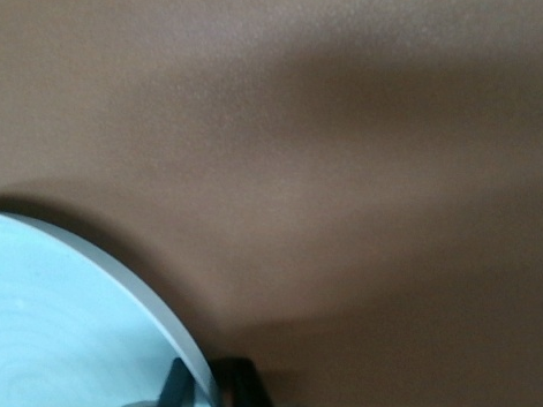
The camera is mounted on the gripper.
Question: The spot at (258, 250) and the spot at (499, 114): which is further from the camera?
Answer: the spot at (258, 250)

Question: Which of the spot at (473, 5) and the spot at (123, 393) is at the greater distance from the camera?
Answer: the spot at (123, 393)

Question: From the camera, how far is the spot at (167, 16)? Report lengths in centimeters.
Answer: approx. 12.7 centimeters

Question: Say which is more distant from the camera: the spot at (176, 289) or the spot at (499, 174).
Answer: the spot at (176, 289)

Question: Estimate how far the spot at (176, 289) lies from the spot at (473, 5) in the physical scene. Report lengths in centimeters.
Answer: approx. 11.8 centimeters

